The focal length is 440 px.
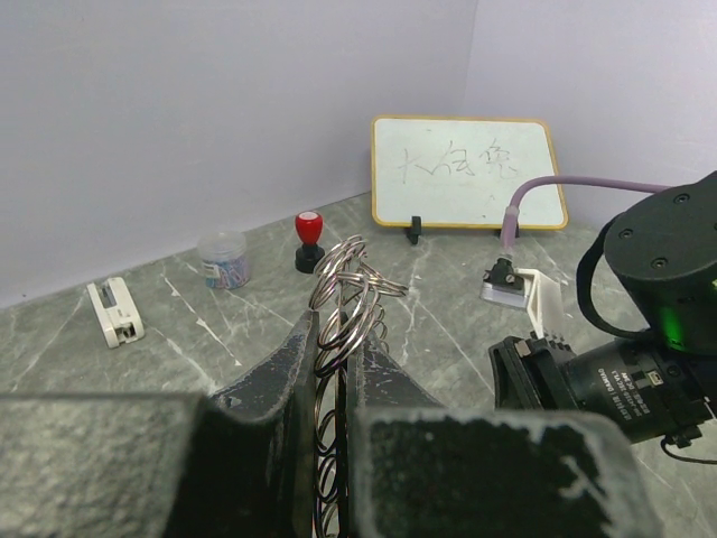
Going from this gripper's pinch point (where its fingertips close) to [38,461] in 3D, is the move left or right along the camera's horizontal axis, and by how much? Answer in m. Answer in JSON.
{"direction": "left", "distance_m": 0.028}

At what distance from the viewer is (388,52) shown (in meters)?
0.736

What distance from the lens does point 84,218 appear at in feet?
1.803

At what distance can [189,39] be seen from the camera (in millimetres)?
537

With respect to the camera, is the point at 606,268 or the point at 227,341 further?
the point at 606,268

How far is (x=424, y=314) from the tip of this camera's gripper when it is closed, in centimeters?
37.5

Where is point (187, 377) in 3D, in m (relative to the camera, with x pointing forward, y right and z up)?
(0.423, -0.164, -0.102)

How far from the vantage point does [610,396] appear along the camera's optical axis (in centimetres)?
23.4

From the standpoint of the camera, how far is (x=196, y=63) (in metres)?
0.556

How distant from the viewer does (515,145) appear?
72.0 centimetres

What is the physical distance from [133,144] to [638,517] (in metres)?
0.627

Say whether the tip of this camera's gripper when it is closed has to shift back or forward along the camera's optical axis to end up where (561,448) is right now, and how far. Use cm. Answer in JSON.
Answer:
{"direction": "back", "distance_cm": 11.7}

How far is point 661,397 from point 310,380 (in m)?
0.209

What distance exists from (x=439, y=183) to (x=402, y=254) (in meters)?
0.143

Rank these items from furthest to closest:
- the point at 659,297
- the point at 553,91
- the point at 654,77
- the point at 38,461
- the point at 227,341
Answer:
the point at 553,91
the point at 654,77
the point at 227,341
the point at 659,297
the point at 38,461

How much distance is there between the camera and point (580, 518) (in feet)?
0.096

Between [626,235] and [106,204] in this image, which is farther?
[106,204]

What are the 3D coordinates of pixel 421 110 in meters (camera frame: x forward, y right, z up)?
(0.851, 0.125, 0.314)

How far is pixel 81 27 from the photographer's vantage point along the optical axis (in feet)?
1.524

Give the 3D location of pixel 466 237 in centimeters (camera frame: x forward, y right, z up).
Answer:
(68.0, 16.9, 5.4)

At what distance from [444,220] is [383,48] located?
0.316m

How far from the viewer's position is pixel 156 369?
0.430 m

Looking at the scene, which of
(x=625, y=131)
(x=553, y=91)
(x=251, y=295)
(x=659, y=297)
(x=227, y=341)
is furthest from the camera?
(x=553, y=91)

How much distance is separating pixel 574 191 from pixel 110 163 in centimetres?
73.8

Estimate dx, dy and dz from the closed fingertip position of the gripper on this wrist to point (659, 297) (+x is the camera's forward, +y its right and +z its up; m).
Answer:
(0.041, 0.131, 0.008)

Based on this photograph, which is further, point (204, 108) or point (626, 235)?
point (204, 108)

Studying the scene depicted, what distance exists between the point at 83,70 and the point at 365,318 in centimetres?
53.1
